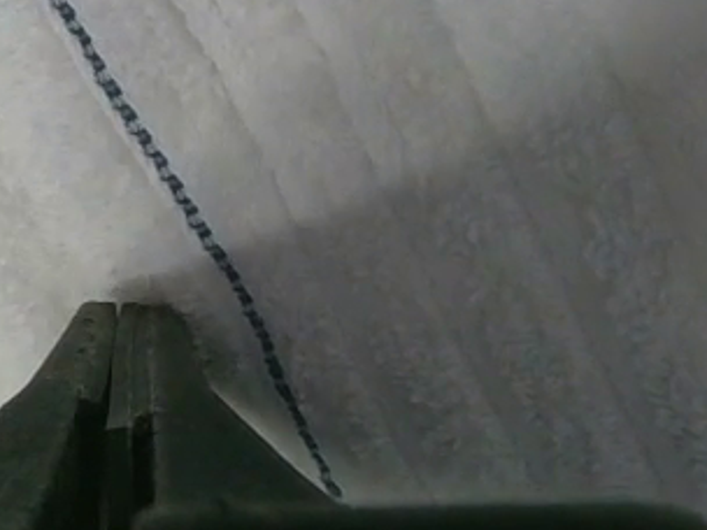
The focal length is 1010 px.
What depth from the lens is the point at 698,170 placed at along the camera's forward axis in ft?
0.345

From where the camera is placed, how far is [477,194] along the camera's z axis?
0.115 metres

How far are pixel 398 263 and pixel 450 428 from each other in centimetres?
2.4

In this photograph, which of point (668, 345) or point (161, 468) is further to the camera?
point (668, 345)

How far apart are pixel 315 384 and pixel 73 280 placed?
0.040m

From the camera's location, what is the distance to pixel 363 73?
11.2 centimetres

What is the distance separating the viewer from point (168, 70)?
122mm

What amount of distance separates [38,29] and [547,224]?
6.9cm

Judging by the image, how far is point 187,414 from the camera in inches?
3.82

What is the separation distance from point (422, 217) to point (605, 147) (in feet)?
0.072

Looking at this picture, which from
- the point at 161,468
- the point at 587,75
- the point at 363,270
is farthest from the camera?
the point at 363,270

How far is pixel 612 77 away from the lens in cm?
10.3

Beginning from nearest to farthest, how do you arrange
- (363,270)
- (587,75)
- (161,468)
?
(161,468), (587,75), (363,270)

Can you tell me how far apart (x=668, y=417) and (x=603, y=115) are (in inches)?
1.41

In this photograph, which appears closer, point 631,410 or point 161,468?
point 161,468

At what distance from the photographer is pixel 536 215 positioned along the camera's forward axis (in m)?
0.114

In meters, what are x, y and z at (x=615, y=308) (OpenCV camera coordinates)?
(0.027, 0.004, 0.115)

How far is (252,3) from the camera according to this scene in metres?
0.113

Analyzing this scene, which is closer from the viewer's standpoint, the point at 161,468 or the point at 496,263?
the point at 161,468

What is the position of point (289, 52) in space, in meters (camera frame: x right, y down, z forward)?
(-0.007, -0.024, 0.114)

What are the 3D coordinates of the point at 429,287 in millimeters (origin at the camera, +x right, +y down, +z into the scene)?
(8, 2, 123)

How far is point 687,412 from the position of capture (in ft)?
0.389
